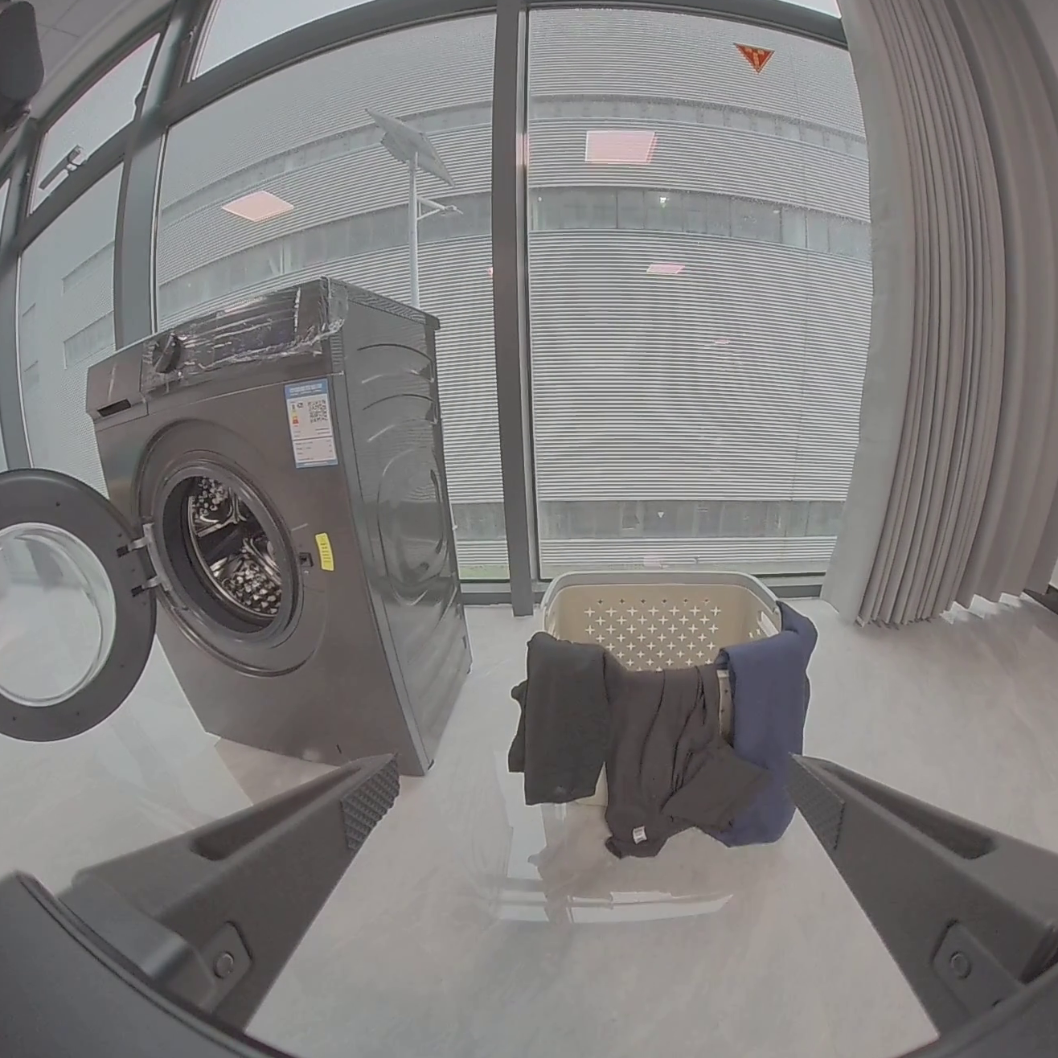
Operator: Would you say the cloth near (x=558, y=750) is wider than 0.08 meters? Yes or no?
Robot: Yes
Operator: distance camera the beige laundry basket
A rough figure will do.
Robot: Somewhere near 0.78 meters.
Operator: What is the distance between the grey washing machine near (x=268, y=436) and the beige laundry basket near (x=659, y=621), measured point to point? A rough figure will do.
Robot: Somewhere around 0.71 meters.
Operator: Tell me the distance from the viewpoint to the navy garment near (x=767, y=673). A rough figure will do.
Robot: Looks like 0.50 meters.
